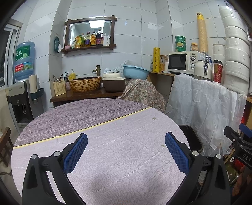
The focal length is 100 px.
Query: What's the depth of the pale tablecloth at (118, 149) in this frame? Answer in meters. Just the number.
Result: 0.274
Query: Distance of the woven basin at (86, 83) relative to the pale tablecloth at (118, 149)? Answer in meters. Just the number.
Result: 0.787
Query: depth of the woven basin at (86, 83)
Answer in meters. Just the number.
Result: 0.874
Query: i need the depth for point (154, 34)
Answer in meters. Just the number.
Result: 1.215
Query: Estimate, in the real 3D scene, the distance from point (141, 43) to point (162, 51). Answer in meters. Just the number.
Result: 0.345
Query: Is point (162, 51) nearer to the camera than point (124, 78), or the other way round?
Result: point (124, 78)
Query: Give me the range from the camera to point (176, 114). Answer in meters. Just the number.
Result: 0.818
